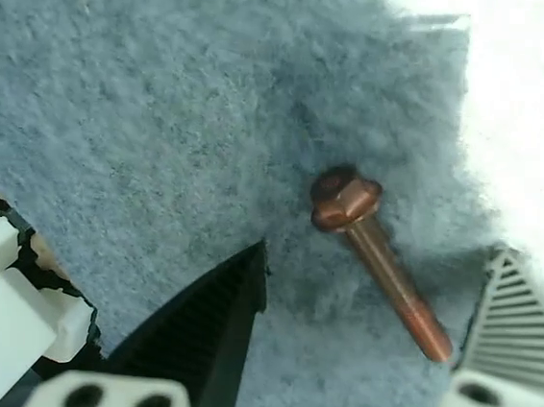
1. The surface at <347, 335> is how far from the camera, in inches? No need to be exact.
6
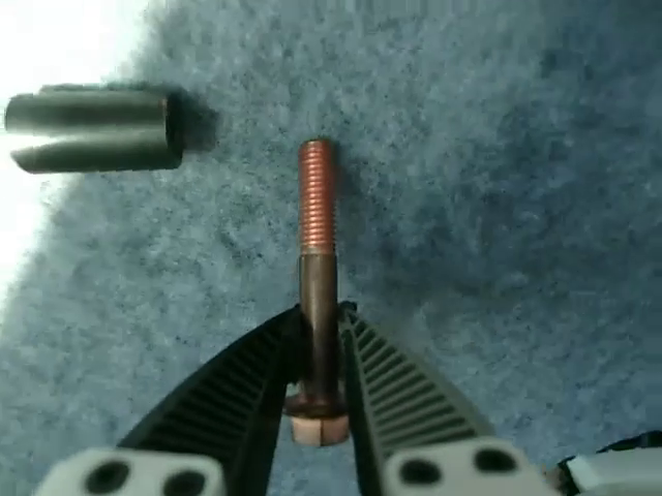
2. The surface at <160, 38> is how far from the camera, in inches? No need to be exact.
4
